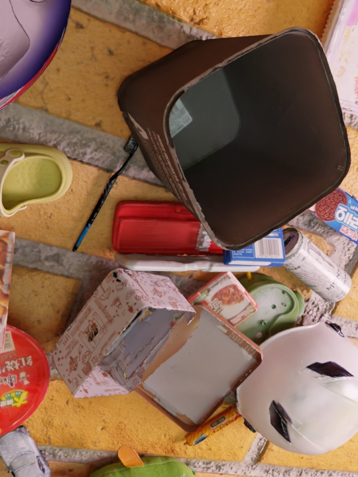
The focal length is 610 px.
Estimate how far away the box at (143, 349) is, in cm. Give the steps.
Endpoints: (50, 355), (262, 355)
Actual span: about 30.4 cm
Span in pixels = 262 - 50 = 212 px
Depth = focal length * actual span / span in pixels = 610 * 30.4 / 212 = 87.5 cm
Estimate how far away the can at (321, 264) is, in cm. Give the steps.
Endpoints: (282, 231), (349, 292)
Actual span: about 14.2 cm
Span in pixels = sqrt((349 - 282)^2 + (292 - 231)^2) = 91 px
Depth = focal length * actual span / span in pixels = 610 * 14.2 / 91 = 95.2 cm
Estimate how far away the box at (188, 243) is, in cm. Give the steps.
Endpoints: (125, 266), (259, 266)
Actual span: about 18.6 cm
Span in pixels = 259 - 125 = 134 px
Depth = focal length * actual span / span in pixels = 610 * 18.6 / 134 = 84.7 cm
